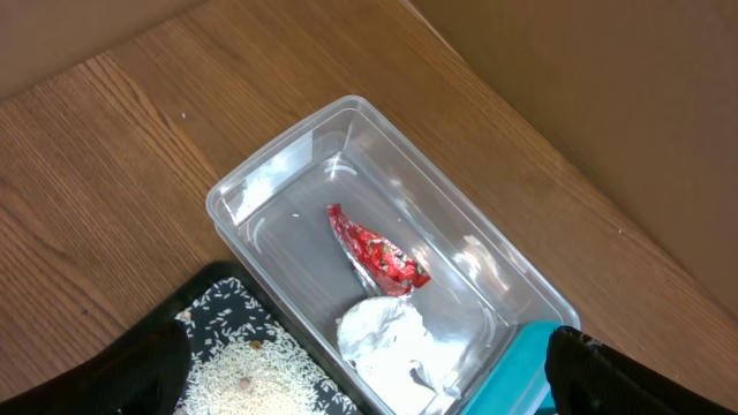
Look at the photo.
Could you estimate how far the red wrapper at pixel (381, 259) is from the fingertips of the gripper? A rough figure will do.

The red wrapper at pixel (381, 259) is 12 inches away.

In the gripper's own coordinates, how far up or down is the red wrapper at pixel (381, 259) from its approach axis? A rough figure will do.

In the gripper's frame, the vertical correction needed to align with the red wrapper at pixel (381, 259) is 6 inches down.

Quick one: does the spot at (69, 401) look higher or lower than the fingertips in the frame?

The spot at (69, 401) is lower in the frame.

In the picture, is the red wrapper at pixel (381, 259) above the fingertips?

Yes.

